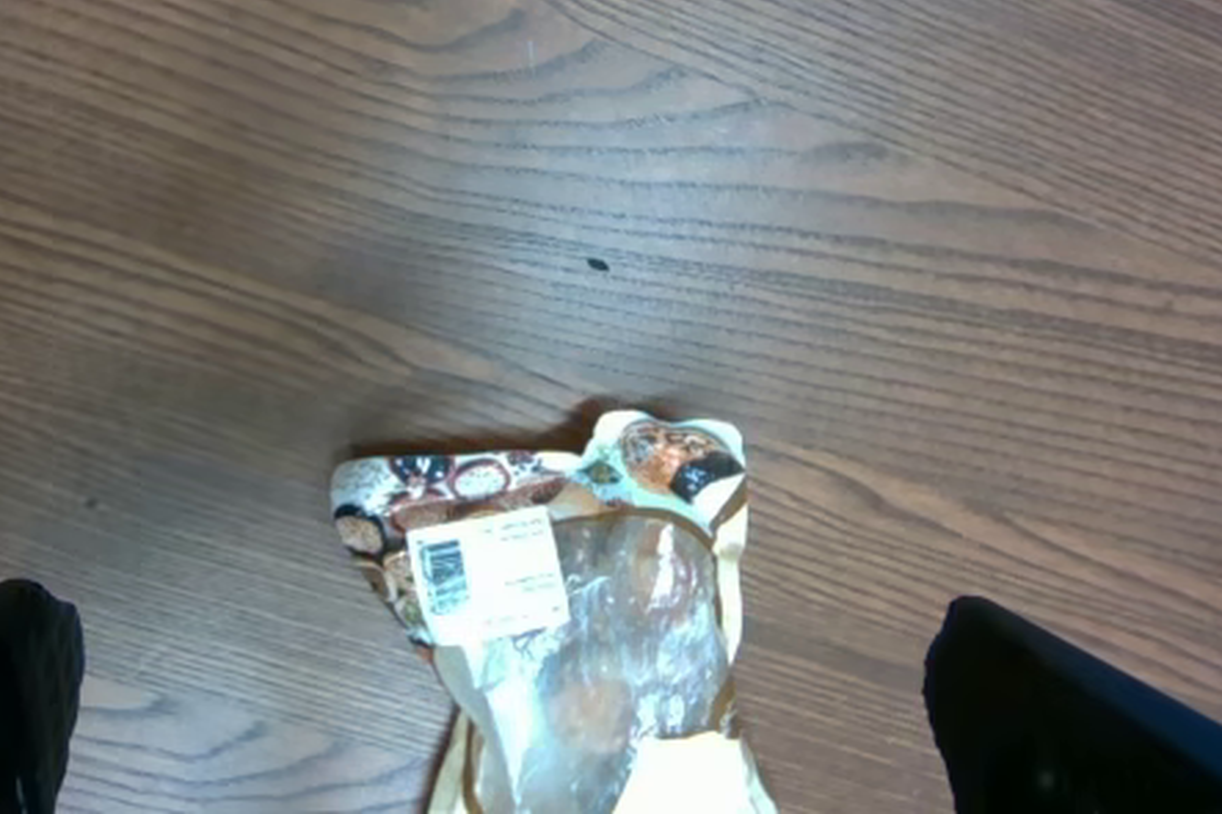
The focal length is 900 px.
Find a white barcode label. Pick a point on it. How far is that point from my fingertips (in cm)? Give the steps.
Where the fingertips would meet: pixel (489, 637), depth ≈ 9.5 cm
White barcode label: pixel (484, 561), depth ≈ 30.7 cm
Ahead = object depth - fingertip depth = 30.7 - 9.5 = 21.2 cm
Right of the fingertips ≈ -0.4 cm
Down from the fingertips ≈ 4.9 cm
Total distance = sqrt(ahead^2 + right^2 + down^2) = sqrt(21.2^2 + (-0.4)^2 + 4.9^2) = 21.8 cm
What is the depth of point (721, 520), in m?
0.330
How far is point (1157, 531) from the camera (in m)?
0.375
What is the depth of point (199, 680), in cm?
34.0
